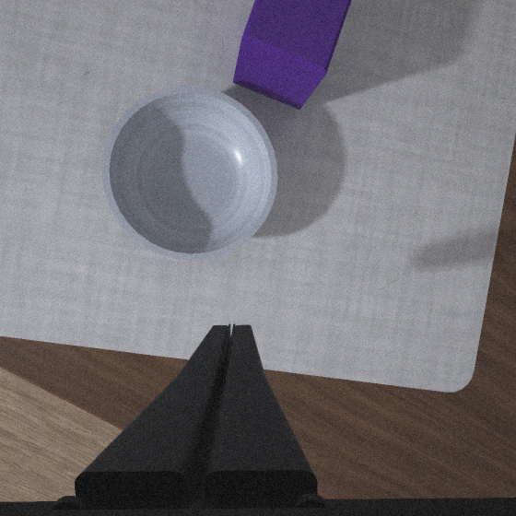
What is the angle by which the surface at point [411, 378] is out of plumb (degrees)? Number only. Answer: 90
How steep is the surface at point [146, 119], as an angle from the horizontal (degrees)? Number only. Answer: 60
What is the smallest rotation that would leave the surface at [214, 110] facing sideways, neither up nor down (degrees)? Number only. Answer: 31
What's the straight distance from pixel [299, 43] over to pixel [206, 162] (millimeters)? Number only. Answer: 68
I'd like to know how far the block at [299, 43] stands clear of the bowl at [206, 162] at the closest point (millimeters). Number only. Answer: 14
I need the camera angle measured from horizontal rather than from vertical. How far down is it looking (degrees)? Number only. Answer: 82
